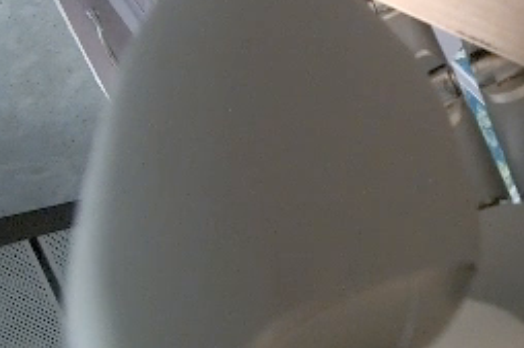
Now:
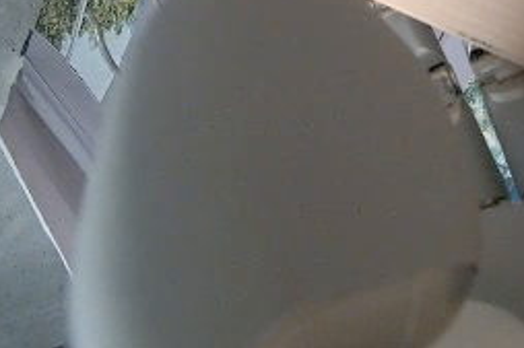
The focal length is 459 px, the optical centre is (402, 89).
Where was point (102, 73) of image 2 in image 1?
out of view
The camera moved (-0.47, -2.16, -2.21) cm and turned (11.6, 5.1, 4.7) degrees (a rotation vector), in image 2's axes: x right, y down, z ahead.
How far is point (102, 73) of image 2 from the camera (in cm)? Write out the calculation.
In image 1: out of view, so can't triangulate
Estimated depth ~ 70.3 cm
